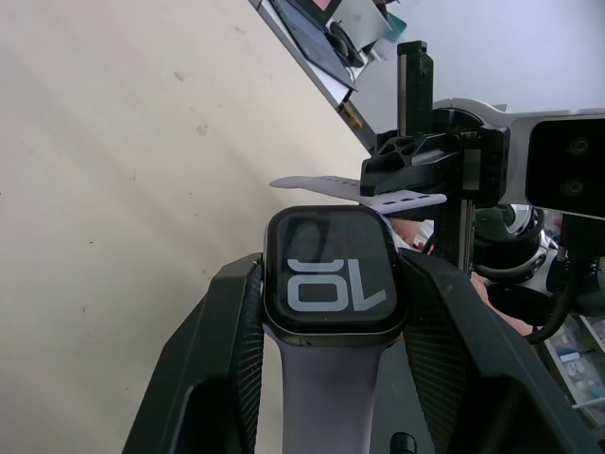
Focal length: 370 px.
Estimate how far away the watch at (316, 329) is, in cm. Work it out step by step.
Real size ~ 3.1 cm
Edge pixels: (266, 331), (401, 328)
Size in the image = sqrt((401 - 266)**2 + (331 - 328)**2) = 135 px
Depth = focal length * real size / size in the image = 370 * 3.1 / 135 = 8.5 cm
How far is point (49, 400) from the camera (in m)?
0.117
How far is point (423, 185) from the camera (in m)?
0.136
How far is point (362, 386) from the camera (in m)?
0.087
